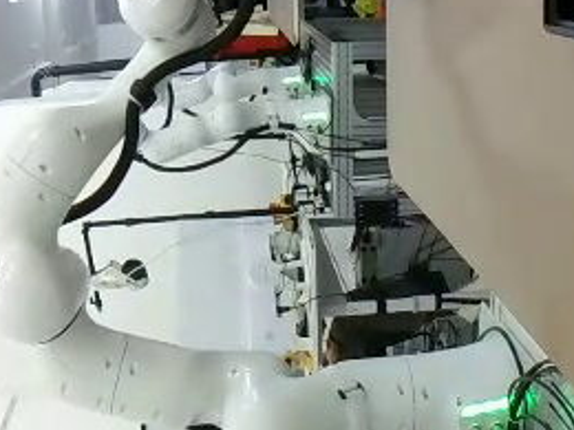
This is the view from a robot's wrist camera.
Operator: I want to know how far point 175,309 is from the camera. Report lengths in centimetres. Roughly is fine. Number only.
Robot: 286
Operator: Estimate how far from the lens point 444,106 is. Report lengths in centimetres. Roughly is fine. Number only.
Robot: 81
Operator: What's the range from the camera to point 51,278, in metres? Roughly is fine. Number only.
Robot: 0.86
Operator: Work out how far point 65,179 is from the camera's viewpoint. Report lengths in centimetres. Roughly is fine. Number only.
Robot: 88
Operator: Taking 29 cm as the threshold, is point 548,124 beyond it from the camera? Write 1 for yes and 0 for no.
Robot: 1
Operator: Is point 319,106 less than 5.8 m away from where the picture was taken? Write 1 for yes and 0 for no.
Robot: 1
